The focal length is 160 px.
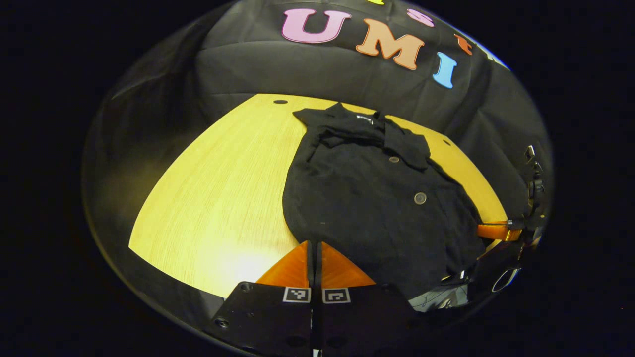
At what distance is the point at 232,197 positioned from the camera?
18.8 centimetres

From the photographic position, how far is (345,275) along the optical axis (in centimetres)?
8.7

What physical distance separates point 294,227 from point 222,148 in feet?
0.723

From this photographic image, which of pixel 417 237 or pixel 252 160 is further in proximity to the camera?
pixel 252 160

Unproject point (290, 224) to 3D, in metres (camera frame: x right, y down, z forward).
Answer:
(-0.031, 0.057, 0.171)

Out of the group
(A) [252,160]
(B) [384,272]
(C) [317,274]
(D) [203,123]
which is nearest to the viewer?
(C) [317,274]

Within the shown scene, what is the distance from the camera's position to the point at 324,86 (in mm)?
588

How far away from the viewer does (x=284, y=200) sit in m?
0.197

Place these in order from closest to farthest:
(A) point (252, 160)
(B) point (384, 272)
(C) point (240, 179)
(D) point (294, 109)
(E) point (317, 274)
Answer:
1. (E) point (317, 274)
2. (B) point (384, 272)
3. (C) point (240, 179)
4. (A) point (252, 160)
5. (D) point (294, 109)

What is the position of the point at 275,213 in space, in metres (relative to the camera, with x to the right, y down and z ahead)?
(-0.052, 0.046, 0.185)

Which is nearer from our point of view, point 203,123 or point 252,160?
point 252,160

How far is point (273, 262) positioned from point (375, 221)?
0.138 meters

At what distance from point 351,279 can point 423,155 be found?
0.364m

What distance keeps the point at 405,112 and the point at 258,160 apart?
2.577ft

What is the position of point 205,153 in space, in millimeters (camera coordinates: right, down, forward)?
(-213, -58, 237)

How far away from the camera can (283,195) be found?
205 millimetres

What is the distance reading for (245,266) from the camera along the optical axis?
12.9cm

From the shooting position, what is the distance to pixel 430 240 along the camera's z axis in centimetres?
17.0

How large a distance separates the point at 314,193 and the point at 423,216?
0.179 m

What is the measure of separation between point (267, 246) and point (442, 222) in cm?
26.5

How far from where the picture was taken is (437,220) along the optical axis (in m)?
0.195

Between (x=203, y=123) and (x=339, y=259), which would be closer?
(x=339, y=259)

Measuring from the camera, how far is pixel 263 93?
589 millimetres
